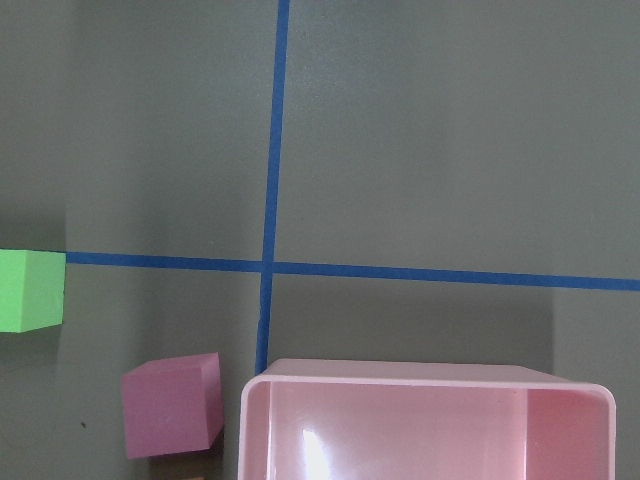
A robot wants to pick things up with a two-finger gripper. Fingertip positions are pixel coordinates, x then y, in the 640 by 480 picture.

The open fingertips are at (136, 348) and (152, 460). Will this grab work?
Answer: Yes

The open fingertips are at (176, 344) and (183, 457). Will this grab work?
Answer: Yes

